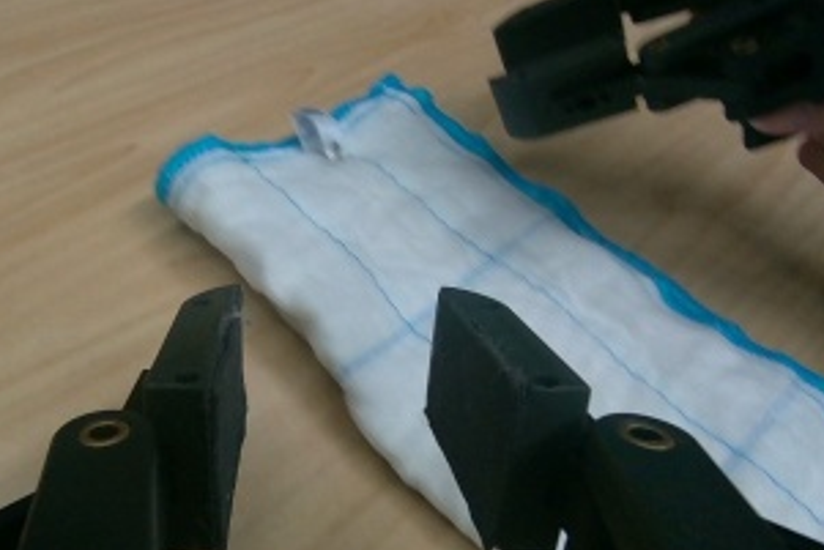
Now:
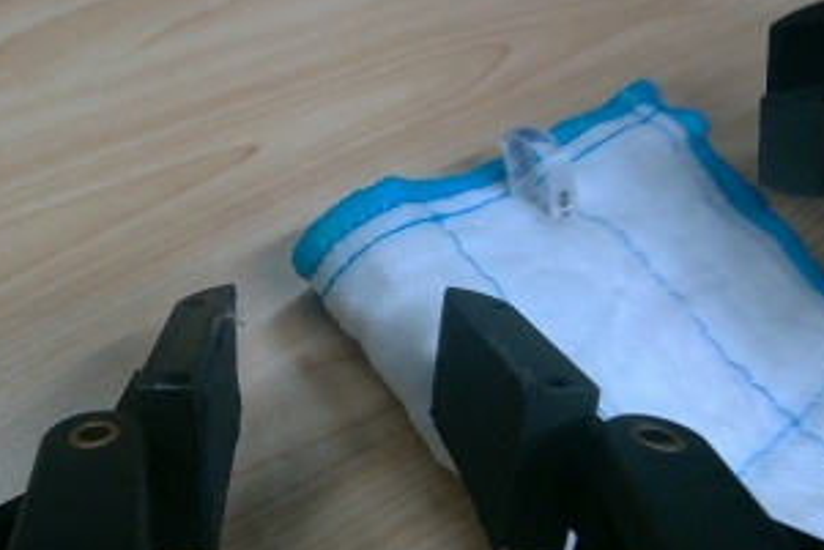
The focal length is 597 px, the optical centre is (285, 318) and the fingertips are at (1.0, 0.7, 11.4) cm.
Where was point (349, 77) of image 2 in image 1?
[198, 98]
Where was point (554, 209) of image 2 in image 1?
[329, 153]
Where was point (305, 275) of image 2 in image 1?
[165, 206]
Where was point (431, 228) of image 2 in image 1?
[243, 166]
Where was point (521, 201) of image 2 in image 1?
[312, 154]
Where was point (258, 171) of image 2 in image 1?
[137, 159]
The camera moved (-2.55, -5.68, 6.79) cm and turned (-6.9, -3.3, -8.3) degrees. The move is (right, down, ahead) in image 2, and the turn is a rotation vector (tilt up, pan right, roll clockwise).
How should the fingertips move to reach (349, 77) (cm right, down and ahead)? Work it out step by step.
Same point in image 1: (198, 98)
Lens distortion: small
Corrected for the turn = (198, 98) rotated by (6.9, 3.3, 8.3) degrees = (269, 5)
Shift in x = 269 − 349 = -80 px
Pixels from centre = 269 − 285 = -16 px
Depth = (focal length × move right − pixels from centre × move ahead) / shift = (597 × (-2.55) − (-16) × 6.79) / (-80) = (-1522.35 − (-108.64)) / (-80) = -1413.71 / (-80) = 17.7 cm
Right of the camera = (x − centre x) × depth / focal length = (349 − 285) × 17.7 / 597 = 1.9 cm
Down from the camera = (y − centre y) × depth / focal length = (77 − 318) × 17.7 / 597 = -7.1 cm
From the fingertips = (right, down, depth) − fingertips = (1.9, -7.1, 17.7) − (1.0, 0.7, 11.4) = (0.9, -7.8, 6.3) cm
Between the fingers? no
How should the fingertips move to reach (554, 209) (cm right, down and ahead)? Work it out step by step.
Same point in image 1: (329, 153)
Lens distortion: small
Corrected for the turn = (329, 153) rotated by (6.9, 3.3, 8.3) degrees = (396, 82)
Shift in x = 396 − 554 = -158 px
Pixels from centre = 396 − 285 = 111 px
Depth = (focal length × move right − pixels from centre × move ahead) / shift = (597 × (-2.55) − 111 × 6.79) / (-158) = (-1522.35 − 753.69) / (-158) = -2276.04 / (-158) = 14.4 cm
Right of the camera = (x − centre x) × depth / focal length = (554 − 285) × 14.4 / 597 = 6.5 cm
Down from the camera = (y − centre y) × depth / focal length = (209 − 318) × 14.4 / 597 = -2.6 cm
From the fingertips = (right, down, depth) − fingertips = (6.5, -2.6, 14.4) − (1.0, 0.7, 11.4) = (5.5, -3.3, 3.0) cm
Between the fingers? no
